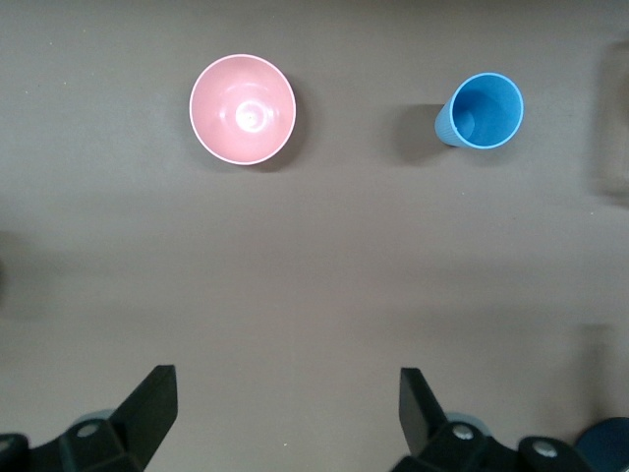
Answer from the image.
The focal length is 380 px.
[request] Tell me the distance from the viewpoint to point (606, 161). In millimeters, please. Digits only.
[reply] 530
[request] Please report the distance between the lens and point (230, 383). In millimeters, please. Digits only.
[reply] 587
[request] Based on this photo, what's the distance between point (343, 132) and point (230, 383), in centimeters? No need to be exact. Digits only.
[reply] 41
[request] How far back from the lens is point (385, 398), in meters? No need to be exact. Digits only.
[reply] 0.59
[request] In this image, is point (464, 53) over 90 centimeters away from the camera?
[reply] no
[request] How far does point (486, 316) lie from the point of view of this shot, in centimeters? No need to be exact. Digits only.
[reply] 56
